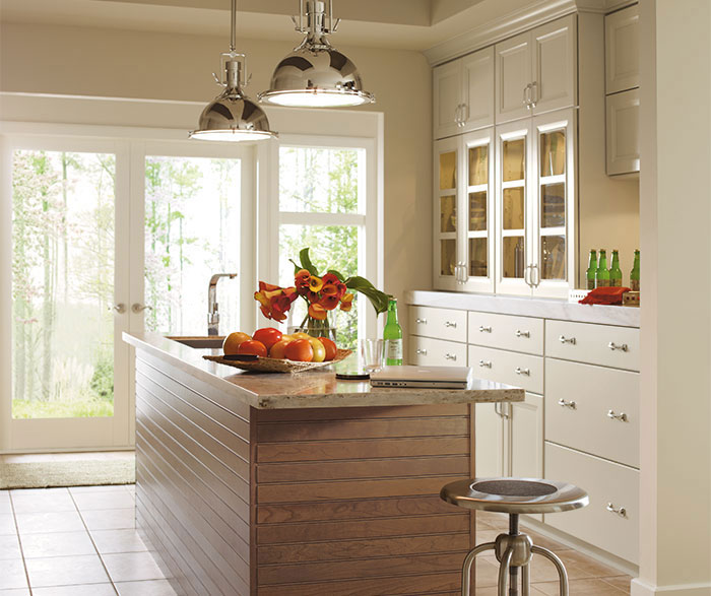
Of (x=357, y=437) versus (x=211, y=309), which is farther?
(x=211, y=309)

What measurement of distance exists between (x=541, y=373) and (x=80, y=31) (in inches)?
124

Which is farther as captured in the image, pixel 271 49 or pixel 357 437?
pixel 271 49

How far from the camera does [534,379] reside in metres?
4.38

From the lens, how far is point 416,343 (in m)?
5.70

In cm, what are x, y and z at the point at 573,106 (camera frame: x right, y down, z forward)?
(103, -91, 457)

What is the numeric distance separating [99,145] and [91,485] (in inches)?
85.6

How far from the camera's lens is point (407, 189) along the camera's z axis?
19.3 ft

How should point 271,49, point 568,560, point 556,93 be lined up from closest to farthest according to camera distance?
point 568,560
point 556,93
point 271,49

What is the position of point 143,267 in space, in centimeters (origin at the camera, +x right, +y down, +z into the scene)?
(-136, -20, 622)

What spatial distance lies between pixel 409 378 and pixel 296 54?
1.14 metres

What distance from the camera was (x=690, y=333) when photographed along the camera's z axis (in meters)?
3.38

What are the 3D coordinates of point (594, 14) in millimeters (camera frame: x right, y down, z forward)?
(1128, -1336, 4555)

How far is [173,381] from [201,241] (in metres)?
2.87

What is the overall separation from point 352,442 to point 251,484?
0.97 ft

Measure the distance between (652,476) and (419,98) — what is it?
3.19 m

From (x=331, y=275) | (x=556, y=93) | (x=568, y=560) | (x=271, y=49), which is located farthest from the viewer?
(x=271, y=49)

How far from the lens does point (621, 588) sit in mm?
3646

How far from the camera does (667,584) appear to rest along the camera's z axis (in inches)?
133

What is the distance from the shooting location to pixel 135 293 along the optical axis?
6219 mm

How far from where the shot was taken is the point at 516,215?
16.6 ft

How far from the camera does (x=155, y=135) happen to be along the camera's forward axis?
6.11 meters

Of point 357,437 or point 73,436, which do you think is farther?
point 73,436
